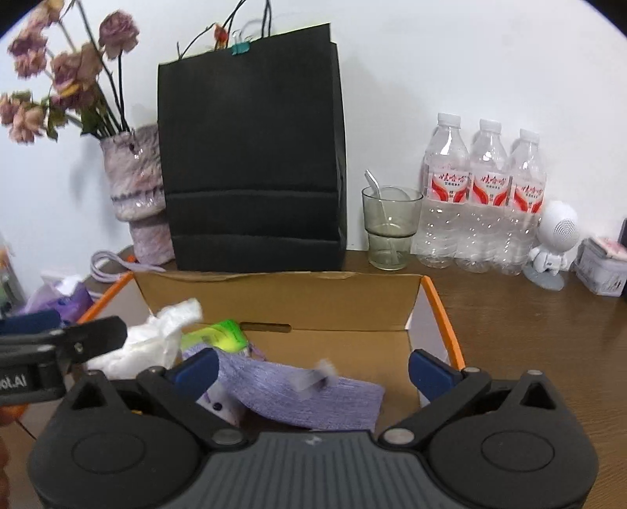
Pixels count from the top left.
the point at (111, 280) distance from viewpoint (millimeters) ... 408
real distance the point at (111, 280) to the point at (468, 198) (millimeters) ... 567
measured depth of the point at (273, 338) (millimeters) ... 298
